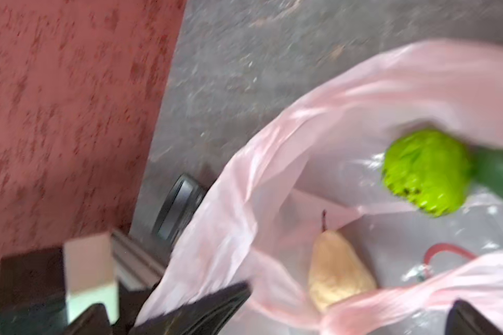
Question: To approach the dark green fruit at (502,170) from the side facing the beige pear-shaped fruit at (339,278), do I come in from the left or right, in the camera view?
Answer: left

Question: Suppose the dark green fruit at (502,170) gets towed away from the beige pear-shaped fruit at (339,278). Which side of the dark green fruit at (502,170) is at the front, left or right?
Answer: right

